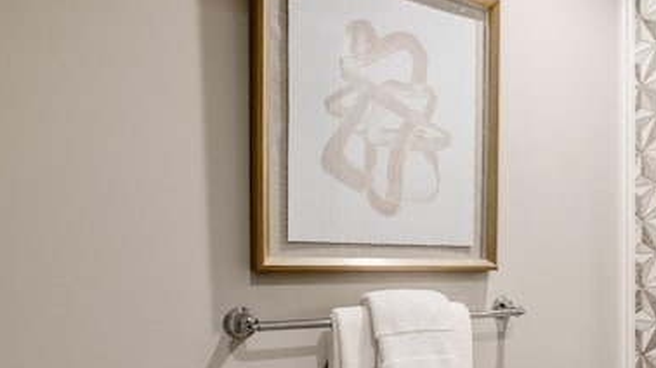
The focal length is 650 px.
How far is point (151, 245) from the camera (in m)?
1.136
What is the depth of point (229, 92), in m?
1.203
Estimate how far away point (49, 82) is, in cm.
106.3
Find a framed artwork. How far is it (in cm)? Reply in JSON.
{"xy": [368, 113], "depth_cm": 131.0}
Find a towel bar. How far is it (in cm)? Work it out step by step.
Location: (250, 323)
Opposite edges: (223, 327), (524, 309)
Apparent span = sqrt((524 - 223)**2 + (327 - 309)**2) = 302 px
Actual span ~ 55.7 cm
Depth = focal length * actual span / apparent span = 650 * 55.7 / 302 = 119.9 cm
